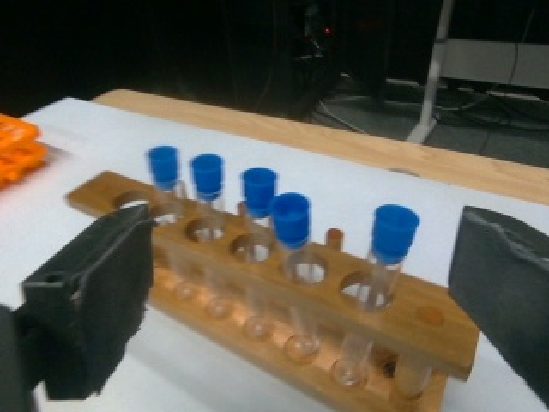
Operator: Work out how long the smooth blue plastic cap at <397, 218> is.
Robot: 1 inch
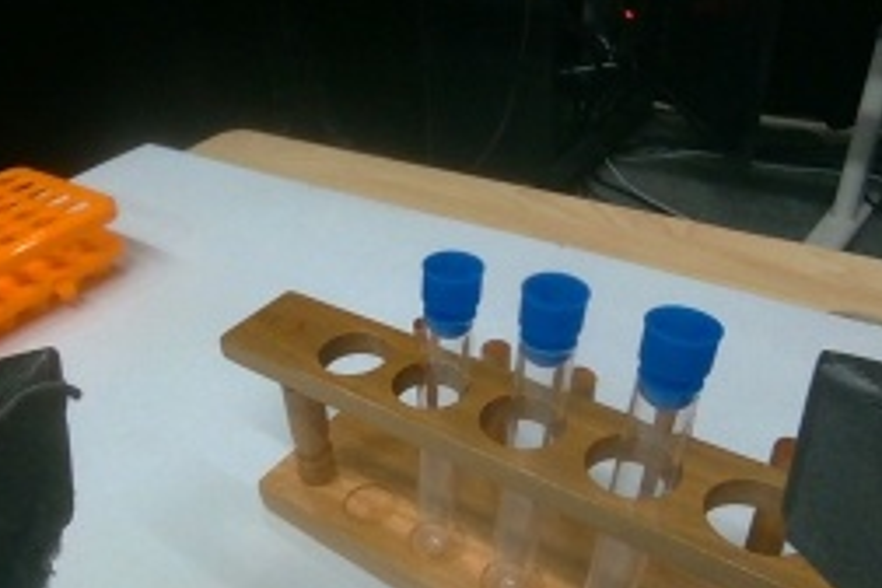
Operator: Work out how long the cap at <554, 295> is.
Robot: 1 inch
